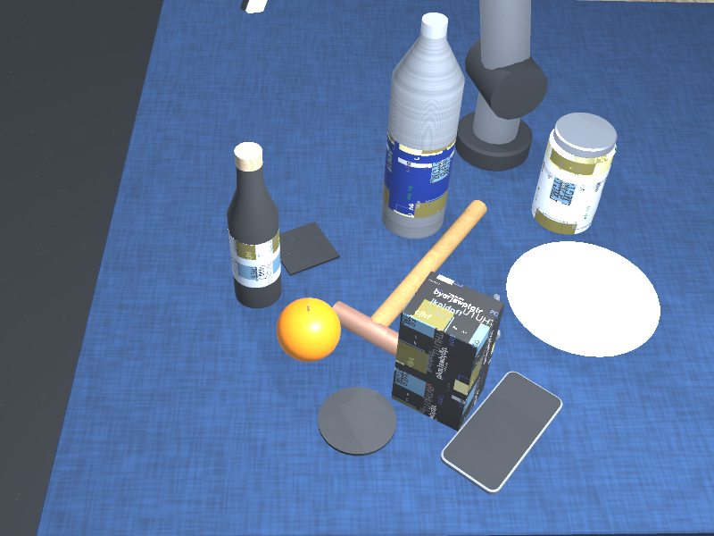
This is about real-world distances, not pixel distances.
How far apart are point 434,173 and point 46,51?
1855mm

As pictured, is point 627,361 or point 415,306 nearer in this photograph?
point 415,306

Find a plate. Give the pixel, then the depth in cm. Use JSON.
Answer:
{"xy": [583, 298], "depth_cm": 111.0}

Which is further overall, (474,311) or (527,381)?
(527,381)

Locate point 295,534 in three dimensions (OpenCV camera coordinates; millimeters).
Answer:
(-63, 273, 881)

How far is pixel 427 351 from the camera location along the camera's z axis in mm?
904

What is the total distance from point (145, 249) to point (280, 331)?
0.264 metres

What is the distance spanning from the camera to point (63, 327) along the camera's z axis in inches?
72.91

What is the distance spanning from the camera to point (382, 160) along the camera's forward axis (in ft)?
4.232

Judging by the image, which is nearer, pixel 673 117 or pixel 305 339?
pixel 305 339

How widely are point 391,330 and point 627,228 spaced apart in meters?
0.403

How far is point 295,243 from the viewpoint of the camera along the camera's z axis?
3.805ft

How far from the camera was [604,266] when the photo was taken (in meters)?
1.137

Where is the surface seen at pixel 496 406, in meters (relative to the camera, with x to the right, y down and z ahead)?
(0.161, 0.159, 0.987)

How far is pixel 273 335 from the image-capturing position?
105.6 centimetres

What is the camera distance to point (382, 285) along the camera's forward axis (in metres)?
1.118

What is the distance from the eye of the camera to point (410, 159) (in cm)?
108.0

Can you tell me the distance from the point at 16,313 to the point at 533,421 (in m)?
1.305
